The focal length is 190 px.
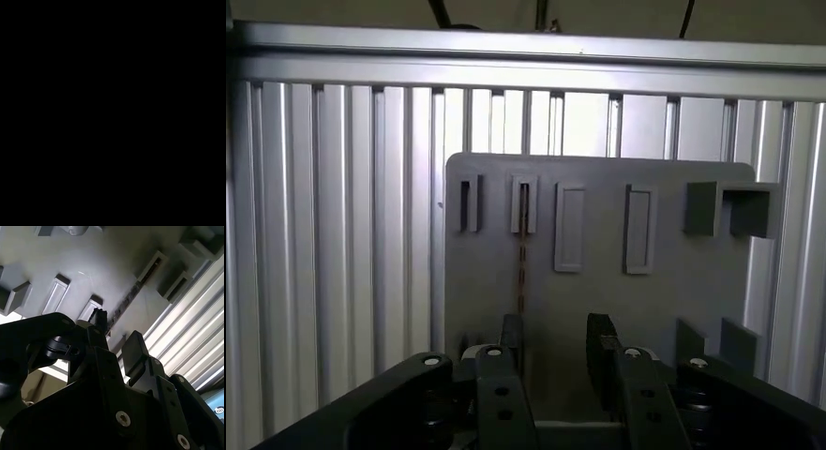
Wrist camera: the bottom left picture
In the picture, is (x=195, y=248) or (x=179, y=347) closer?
(x=195, y=248)

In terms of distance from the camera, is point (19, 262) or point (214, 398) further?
point (214, 398)

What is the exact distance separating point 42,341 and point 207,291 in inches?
8.74

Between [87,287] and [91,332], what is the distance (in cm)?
12.8

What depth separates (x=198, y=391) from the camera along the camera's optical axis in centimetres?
32.5

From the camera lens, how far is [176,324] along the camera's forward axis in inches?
10.20

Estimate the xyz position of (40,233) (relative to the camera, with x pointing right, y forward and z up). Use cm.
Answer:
(-6.6, 16.9, 9.7)

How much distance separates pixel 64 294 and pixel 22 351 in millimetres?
165

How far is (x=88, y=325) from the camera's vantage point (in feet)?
0.40

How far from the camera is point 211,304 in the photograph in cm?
24.4

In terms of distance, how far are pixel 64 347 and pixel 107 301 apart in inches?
5.58

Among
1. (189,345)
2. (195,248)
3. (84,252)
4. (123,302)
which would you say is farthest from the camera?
(189,345)

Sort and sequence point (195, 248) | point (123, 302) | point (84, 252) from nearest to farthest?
point (195, 248), point (84, 252), point (123, 302)

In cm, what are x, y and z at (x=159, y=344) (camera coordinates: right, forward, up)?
(7.0, 27.5, -0.9)

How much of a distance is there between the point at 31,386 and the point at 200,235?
487 millimetres

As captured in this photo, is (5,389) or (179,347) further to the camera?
(179,347)

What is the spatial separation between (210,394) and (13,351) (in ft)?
1.04

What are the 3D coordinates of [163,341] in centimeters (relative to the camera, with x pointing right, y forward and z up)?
(7.6, 27.2, -0.5)

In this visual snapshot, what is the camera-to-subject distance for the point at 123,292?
22.8 centimetres

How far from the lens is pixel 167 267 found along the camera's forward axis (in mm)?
214

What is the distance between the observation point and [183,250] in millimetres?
206

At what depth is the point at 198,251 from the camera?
0.579ft

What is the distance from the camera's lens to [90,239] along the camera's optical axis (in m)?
0.20
